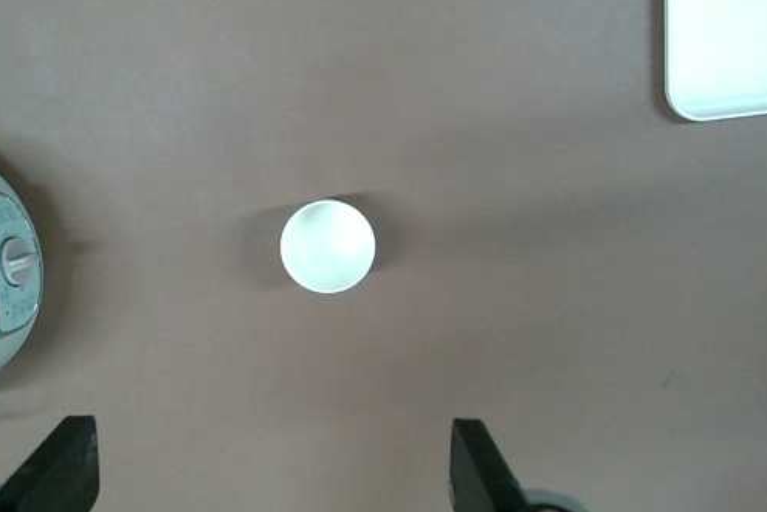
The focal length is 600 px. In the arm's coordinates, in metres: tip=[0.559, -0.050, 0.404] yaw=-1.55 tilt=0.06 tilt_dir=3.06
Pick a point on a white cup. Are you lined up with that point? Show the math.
White cup: pixel (329, 239)
Where the gripper would land: (302, 240)
Offset right in the picture ~ 0.022 m
Offset up in the picture ~ 0.002 m
Picture right, in the arm's axes = (cos(yaw), sin(yaw)) = (cos(-1.55), sin(-1.55)) = (0.021, -1.000)
Picture up, in the arm's axes = (-sin(yaw), cos(yaw)) = (1.000, 0.021)
Move = offset right * picture right + offset up * picture up = 0.022 * (0.021, -1.000) + 0.002 * (1.000, 0.021) = (0.002, -0.022) m
Target = tip + move = (0.559, -0.050) + (0.002, -0.022) = (0.561, -0.072) m
Distance to move = sqrt(0.002**2 + (-0.022)**2) = 0.022 m
Lined up (within 0.02 m)? 0.022 >= 0.02, so no
